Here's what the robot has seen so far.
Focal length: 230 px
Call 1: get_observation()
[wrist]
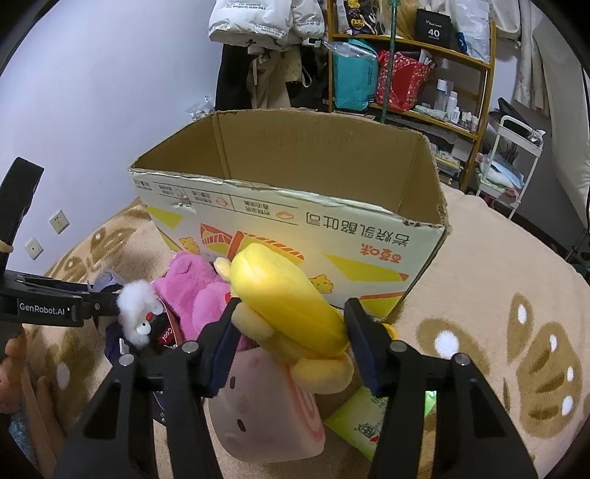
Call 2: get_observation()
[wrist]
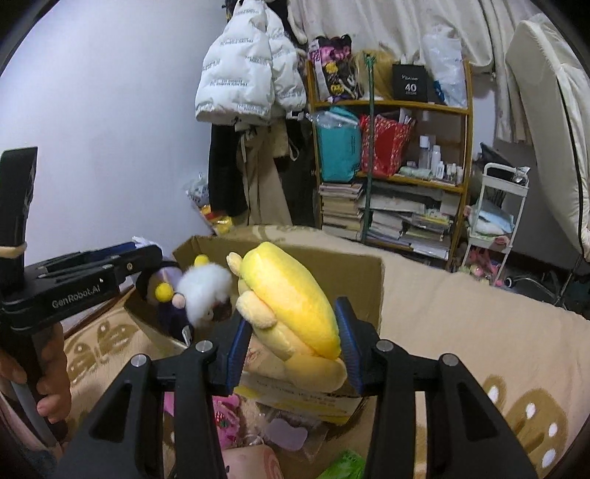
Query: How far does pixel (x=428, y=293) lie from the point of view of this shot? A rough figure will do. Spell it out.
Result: thirty-two centimetres
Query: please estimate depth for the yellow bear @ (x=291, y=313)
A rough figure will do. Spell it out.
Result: nine centimetres
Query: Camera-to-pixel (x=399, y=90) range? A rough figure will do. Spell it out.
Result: sixty-eight centimetres
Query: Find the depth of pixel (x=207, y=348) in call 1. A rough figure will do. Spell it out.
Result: seven centimetres
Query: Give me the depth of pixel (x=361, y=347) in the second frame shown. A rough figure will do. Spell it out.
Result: eight centimetres
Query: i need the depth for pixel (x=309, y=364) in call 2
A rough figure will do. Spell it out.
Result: nine centimetres
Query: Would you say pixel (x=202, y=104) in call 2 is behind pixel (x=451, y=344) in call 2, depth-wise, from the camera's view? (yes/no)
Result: yes
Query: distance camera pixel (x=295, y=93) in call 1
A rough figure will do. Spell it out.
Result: ninety-two centimetres
